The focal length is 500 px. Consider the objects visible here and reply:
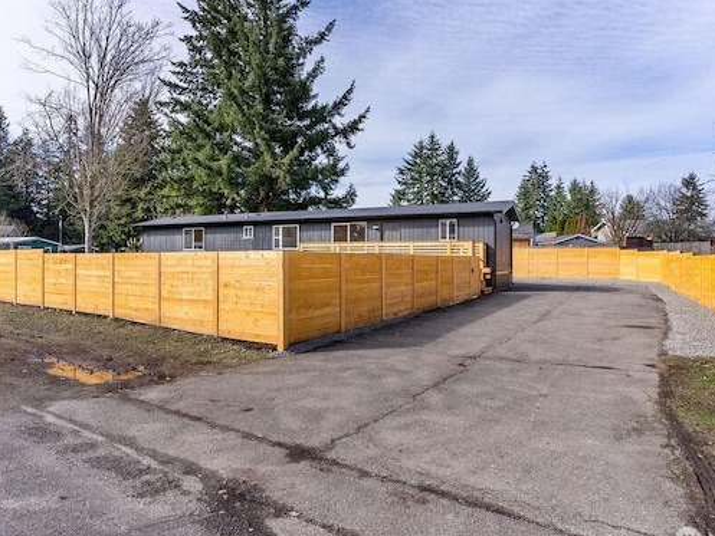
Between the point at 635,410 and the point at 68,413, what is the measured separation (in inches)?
230

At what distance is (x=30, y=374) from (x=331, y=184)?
24.0 m

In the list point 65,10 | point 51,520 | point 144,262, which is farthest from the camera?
point 65,10

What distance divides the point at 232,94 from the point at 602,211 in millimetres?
43527

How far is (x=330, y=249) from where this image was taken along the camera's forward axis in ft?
69.4

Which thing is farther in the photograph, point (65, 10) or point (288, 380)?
point (65, 10)

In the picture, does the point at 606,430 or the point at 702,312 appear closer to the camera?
the point at 606,430

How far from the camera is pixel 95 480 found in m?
3.53

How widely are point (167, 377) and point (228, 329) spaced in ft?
6.99

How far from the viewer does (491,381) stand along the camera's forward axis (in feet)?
20.7

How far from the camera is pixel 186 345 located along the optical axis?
871 centimetres

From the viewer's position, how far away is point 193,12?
1172 inches

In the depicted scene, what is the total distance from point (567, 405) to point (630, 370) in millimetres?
2317

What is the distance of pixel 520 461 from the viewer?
3846 millimetres

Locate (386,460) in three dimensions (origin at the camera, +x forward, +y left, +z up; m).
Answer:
(3.88, -0.22, -1.50)

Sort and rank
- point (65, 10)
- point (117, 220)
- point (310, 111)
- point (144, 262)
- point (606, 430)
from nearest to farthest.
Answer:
1. point (606, 430)
2. point (144, 262)
3. point (65, 10)
4. point (310, 111)
5. point (117, 220)

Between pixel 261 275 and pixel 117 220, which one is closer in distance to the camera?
pixel 261 275

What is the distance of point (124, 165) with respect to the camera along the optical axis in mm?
22186

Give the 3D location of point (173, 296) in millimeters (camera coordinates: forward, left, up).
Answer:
(9827, 3652, -567)

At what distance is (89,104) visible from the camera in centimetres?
2124

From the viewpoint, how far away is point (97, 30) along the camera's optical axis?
2106cm

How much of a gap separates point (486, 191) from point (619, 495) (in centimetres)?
6474

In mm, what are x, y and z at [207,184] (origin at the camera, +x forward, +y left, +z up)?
(28270, 8577, 4791)
